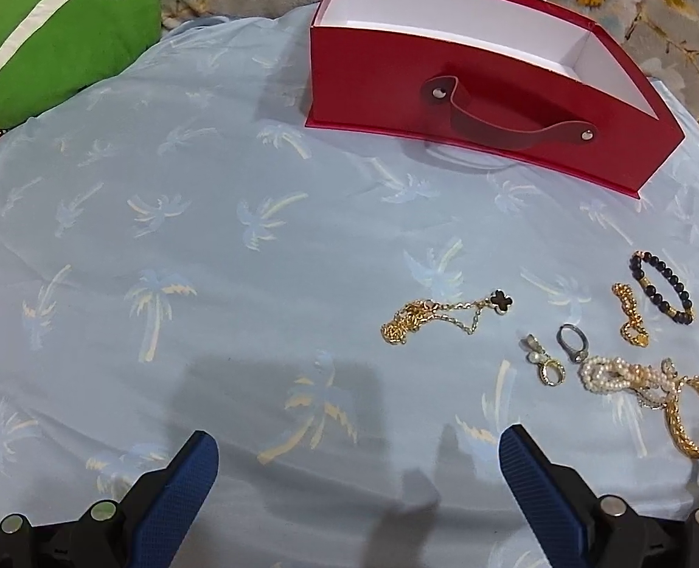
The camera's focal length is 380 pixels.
**Question:** Which of pixel column 389, row 140 and pixel column 393, row 349 is the camera farther from?
**Answer:** Pixel column 389, row 140, I'd say.

**Question:** Is pixel column 519, row 488 nearer than 0.04 meters to the camera or not?
**Answer:** no

**Question:** Estimate the camera's range to pixel column 317, row 492.
**Answer:** About 0.13 meters.

**Question:** How far is the bedsheet at column 173, row 269 located from pixel column 393, row 349?
**Answer:** They're about 0.13 meters apart.

